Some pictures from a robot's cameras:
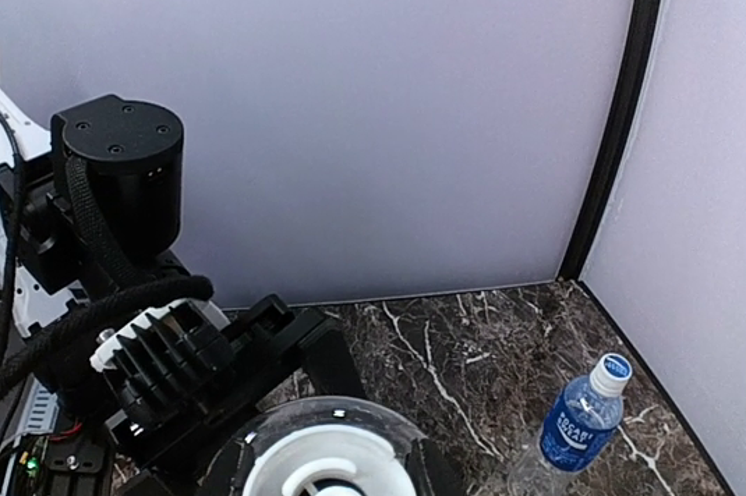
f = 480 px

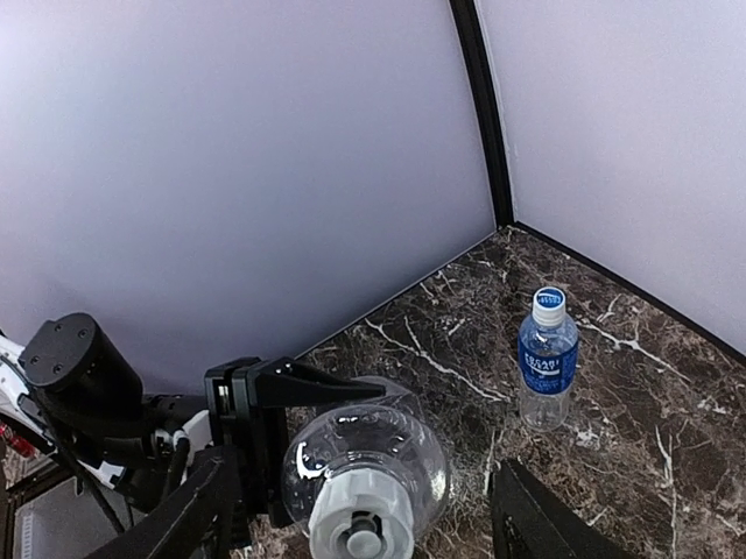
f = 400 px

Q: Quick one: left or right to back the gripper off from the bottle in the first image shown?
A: left
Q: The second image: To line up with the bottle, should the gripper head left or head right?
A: right
